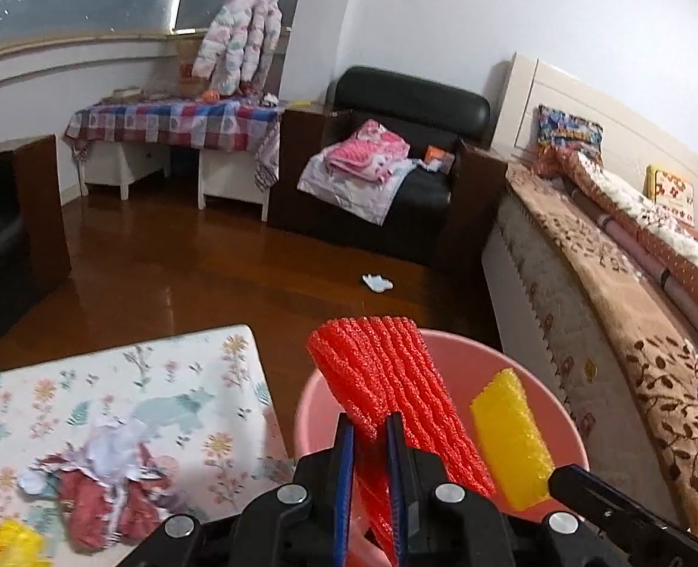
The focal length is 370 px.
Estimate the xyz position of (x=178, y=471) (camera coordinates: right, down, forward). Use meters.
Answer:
(-0.117, 0.121, 0.204)

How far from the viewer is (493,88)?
1.730 m

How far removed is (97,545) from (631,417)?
24.26 inches

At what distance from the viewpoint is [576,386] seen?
1.873ft

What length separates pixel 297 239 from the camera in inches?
62.37

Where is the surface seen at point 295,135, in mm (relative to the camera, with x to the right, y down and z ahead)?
(-220, -603, 1401)

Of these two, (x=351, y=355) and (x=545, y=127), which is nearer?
(x=351, y=355)

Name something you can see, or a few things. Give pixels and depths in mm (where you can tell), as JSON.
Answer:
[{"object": "bed", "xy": [582, 262], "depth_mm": 690}, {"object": "small white scrap", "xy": [376, 282], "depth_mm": 1374}, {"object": "red foam net", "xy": [392, 381]}]

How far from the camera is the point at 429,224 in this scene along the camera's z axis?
1.436m

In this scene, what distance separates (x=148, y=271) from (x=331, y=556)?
140.3 centimetres

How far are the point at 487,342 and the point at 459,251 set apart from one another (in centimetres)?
44.4

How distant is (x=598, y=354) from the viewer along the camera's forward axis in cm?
53.1

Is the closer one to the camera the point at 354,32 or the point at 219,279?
the point at 219,279

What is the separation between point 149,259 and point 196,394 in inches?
49.04

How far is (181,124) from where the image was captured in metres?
1.442

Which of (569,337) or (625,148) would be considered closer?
(569,337)

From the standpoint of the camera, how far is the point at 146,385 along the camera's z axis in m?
0.252

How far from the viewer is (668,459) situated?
0.919ft
